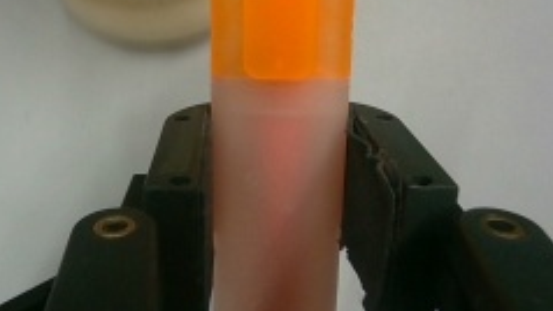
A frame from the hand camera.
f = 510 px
Operator: What is the depth value of the highlighter seen at (279, 140), in centimeters?
Robot: 8.1 cm.
Operator: Roughly how far is the highlighter seen at (279, 140) from the spot at pixel (296, 126) in the actual scene, in centimeters?
Robot: 0.3 cm.
Operator: Of the two, the spot at pixel (40, 138) and the spot at pixel (472, 309), which is closest to the camera?
Robot: The spot at pixel (472, 309).
Operator: Please compute the straight-line distance between the spot at pixel (94, 261) and the spot at pixel (472, 309). (in centimeters)
Robot: 4.7 cm.
